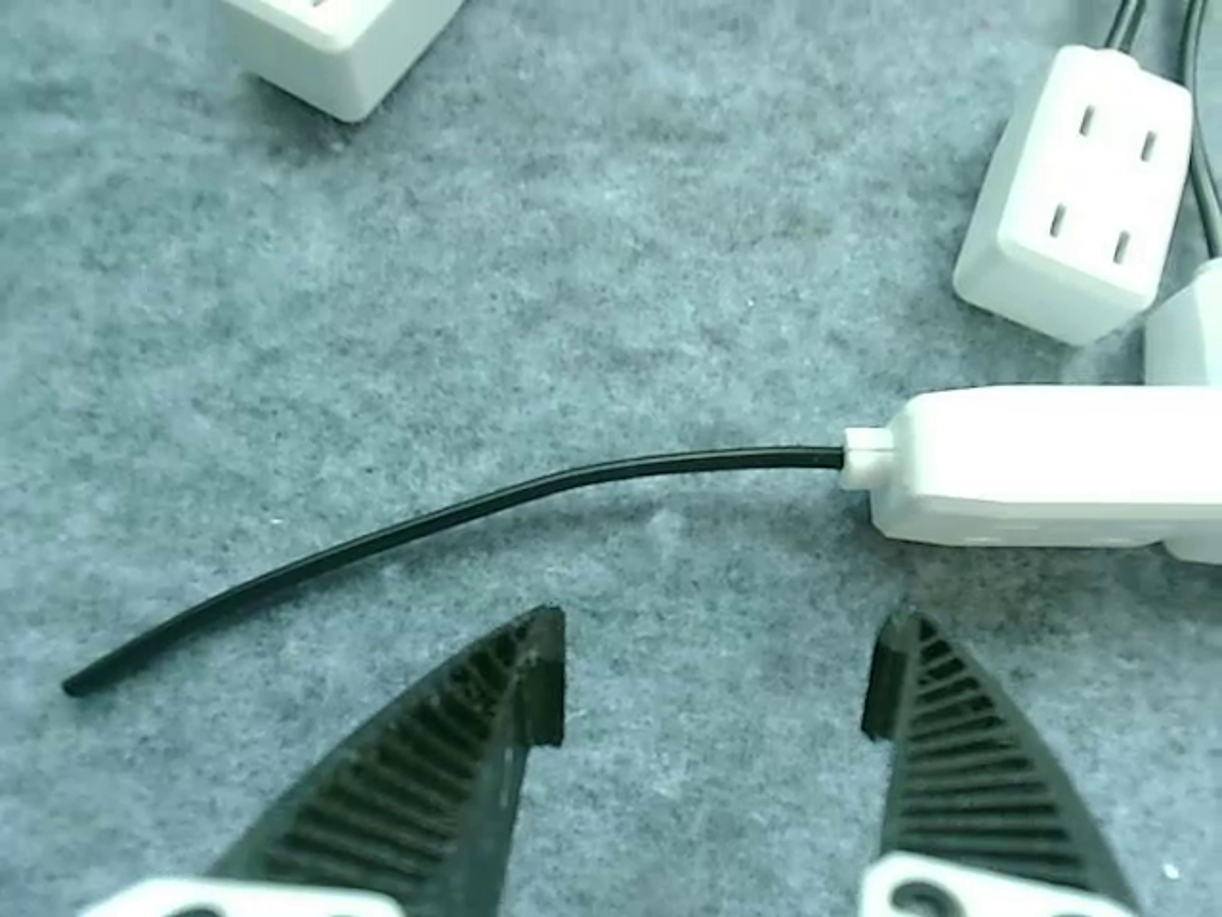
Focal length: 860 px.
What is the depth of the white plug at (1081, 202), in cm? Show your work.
Physical size: about 5.3 cm
Endpoints: (1039, 329), (1131, 57)
Size in pixels = sqrt((1131 - 1039)^2 + (329 - 57)^2) = 287 px
Depth = focal length * physical size / size in pixels = 860 * 5.3 / 287 = 15.9 cm
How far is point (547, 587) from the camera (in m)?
0.147
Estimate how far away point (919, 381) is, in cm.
16.1
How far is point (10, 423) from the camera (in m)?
0.149
